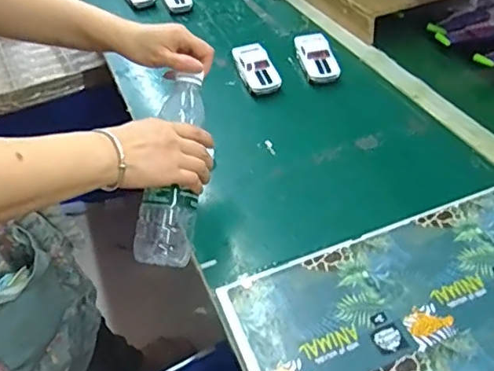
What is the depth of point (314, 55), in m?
0.85
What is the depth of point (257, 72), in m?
0.83
